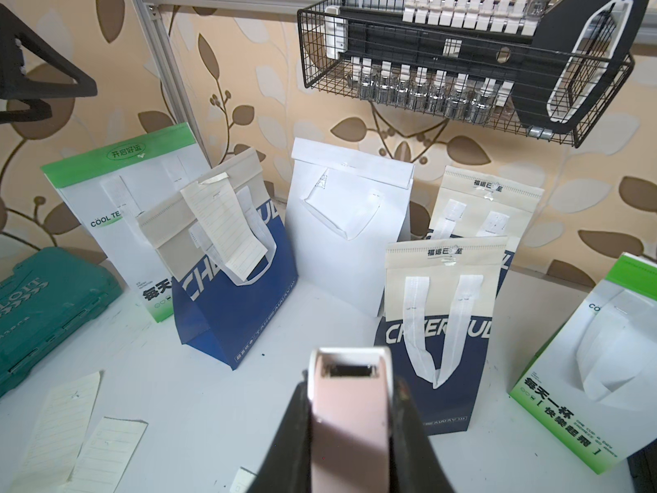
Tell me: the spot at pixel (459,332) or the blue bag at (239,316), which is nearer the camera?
I'd say the spot at pixel (459,332).
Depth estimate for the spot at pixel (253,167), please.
I'd say 0.428 m.
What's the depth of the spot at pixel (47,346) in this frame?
The depth is 0.493 m.
